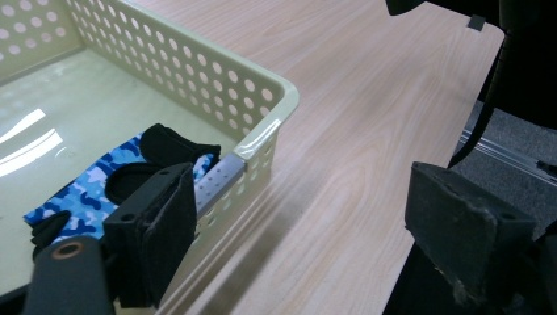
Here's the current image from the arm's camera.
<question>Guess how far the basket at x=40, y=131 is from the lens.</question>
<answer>Around 24.3 cm</answer>
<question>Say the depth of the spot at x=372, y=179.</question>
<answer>Around 24.5 cm</answer>
